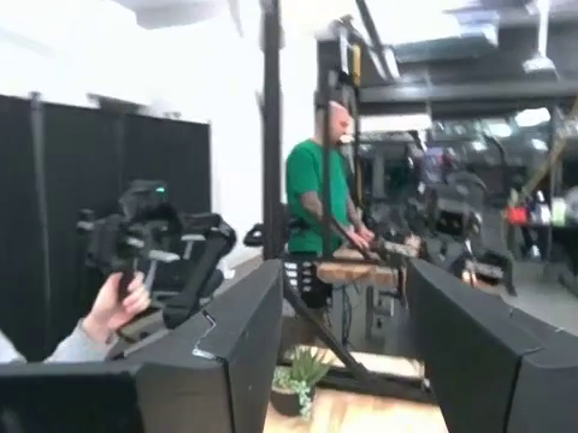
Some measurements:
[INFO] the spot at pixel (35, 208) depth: 251.8 cm.
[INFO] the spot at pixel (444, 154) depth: 450.7 cm.
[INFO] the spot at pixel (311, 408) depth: 75.2 cm.
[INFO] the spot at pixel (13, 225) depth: 241.9 cm.
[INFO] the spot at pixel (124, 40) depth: 386.4 cm.
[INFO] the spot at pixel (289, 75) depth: 405.4 cm.
